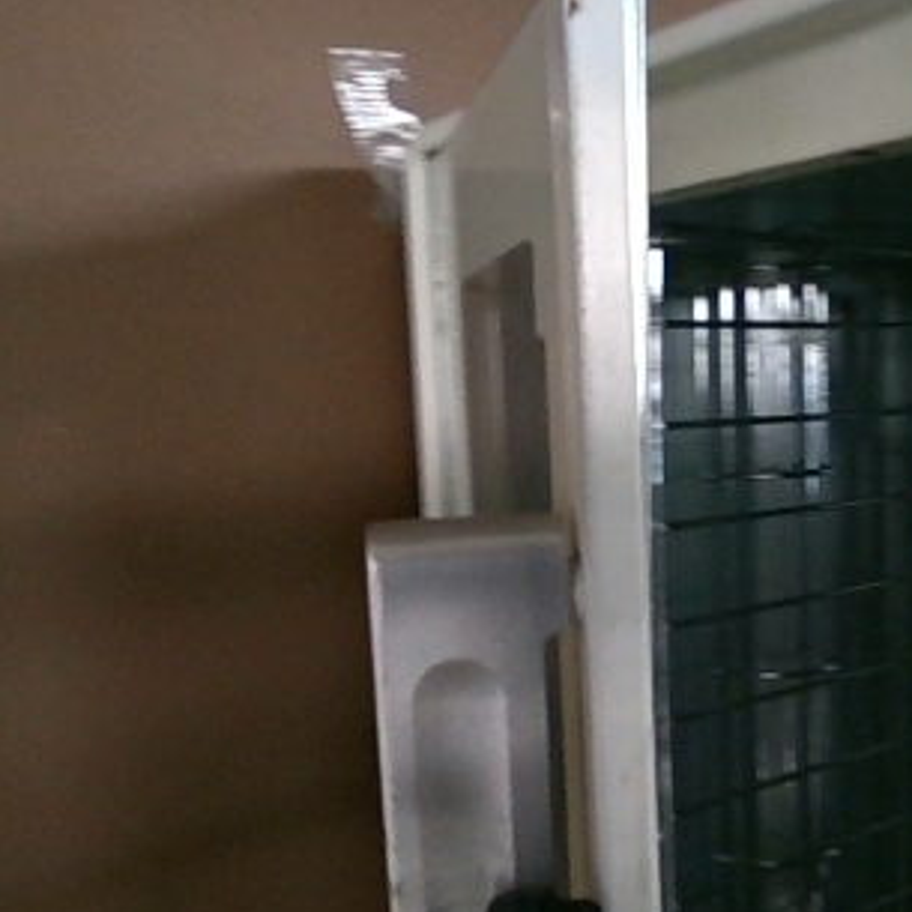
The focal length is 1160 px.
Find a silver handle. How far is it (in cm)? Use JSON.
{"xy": [464, 725], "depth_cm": 15.8}
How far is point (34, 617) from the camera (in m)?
0.270
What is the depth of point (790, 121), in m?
0.191
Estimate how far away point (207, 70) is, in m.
0.285
